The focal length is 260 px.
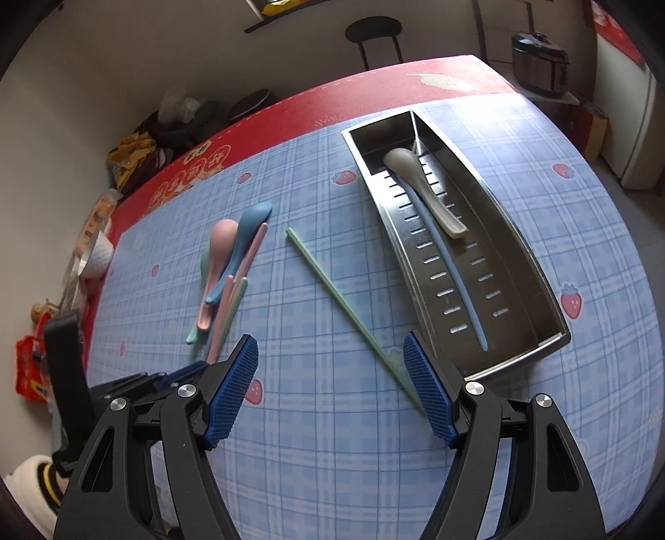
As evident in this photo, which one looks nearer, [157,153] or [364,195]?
[364,195]

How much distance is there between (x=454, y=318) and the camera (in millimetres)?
177

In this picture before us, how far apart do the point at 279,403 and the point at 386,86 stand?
49.3 centimetres

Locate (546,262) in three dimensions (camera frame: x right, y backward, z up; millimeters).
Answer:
(186, -159, 11)

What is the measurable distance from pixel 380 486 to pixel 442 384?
138mm

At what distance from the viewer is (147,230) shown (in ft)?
1.517

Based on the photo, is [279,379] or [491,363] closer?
[491,363]

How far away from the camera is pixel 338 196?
275 mm

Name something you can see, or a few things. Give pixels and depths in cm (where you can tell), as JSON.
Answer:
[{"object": "single green chopstick", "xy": [341, 301], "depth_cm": 21.5}, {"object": "grey spoon", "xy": [428, 191], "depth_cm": 22.3}, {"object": "stool", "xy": [374, 33]}, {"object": "steel tray", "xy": [536, 266], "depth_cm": 13.0}, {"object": "blue chopstick", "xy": [452, 273], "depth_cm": 18.9}]

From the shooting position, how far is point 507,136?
0.221m

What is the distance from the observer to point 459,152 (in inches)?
7.51

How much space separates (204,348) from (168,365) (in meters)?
0.074

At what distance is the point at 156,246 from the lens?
40.9 centimetres

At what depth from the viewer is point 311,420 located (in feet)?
0.606

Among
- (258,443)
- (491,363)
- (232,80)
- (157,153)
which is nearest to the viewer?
(491,363)

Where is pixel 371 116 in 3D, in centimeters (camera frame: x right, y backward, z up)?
(6.5, -32.4, 23.6)

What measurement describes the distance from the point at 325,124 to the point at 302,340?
326 millimetres

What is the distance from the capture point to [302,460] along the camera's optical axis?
172 millimetres
